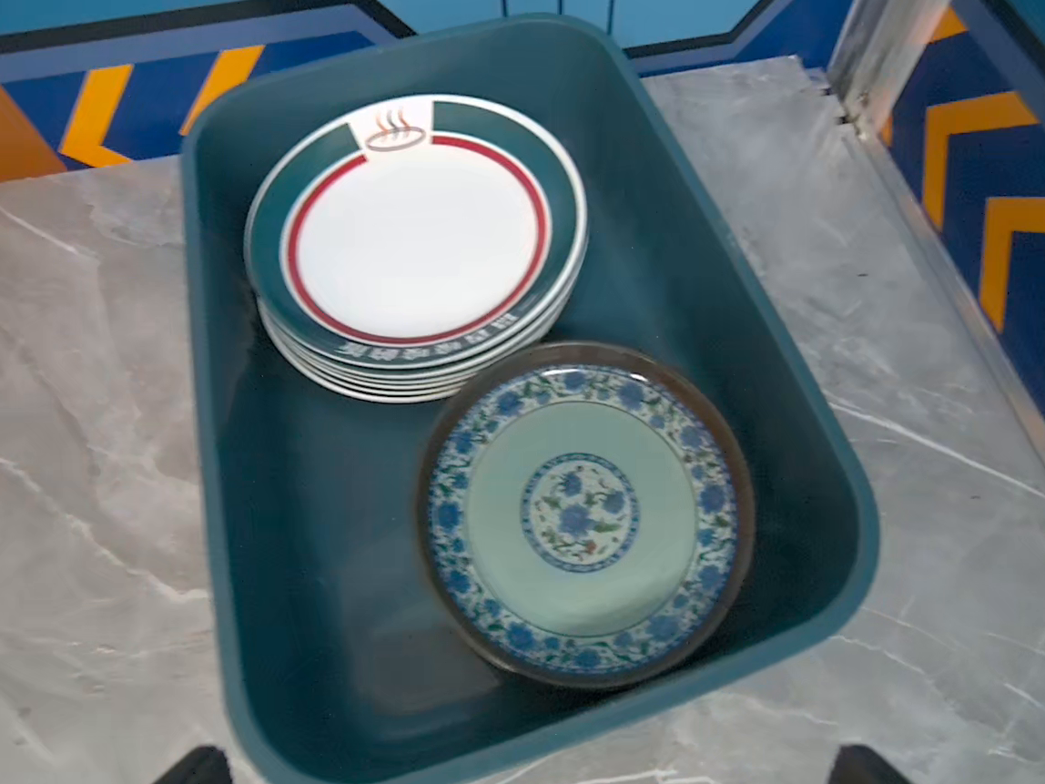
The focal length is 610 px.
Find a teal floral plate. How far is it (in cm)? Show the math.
Position in the image: (587, 495)
Opposite edges: (585, 343), (585, 687)
Apparent span = 687 − 343 = 344 px
Physical span ≈ 15.1 cm
Depth = focal length × physical span ÷ apparent span = 610 × 15.1 ÷ 344 = 26.8 cm
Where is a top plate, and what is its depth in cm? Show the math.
Position in the image: (417, 214)
Opposite edges: (249, 268), (584, 194)
Apparent span = √((584 − 249)² + (268 − 194)²) = 343 px
Physical span ≈ 18.2 cm
Depth = focal length × physical span ÷ apparent span = 610 × 18.2 ÷ 343 = 32.4 cm
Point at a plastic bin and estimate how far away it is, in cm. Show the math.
Position in the image: (375, 715)
Opposite edges: (203, 480), (768, 301)
Apparent span = √((768 − 203)² + (480 − 301)²) = 593 px
Physical span ≈ 24.9 cm
Depth = focal length × physical span ÷ apparent span = 610 × 24.9 ÷ 593 = 25.6 cm
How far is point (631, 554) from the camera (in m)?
0.276
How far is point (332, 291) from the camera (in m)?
0.327
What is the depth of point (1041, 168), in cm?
35.5
